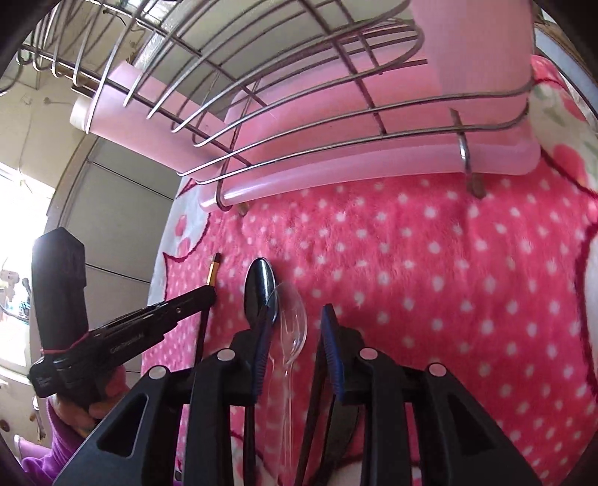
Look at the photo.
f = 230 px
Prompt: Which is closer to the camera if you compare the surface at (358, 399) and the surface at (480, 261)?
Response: The surface at (358, 399), by the look of it.

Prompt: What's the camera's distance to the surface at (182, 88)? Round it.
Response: Roughly 65 cm from the viewpoint.

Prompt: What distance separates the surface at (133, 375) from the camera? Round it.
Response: Roughly 62 cm from the viewpoint.

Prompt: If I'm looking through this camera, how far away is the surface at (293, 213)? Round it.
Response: Close to 17 cm.

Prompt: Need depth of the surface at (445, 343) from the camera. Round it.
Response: 9 cm, roughly.

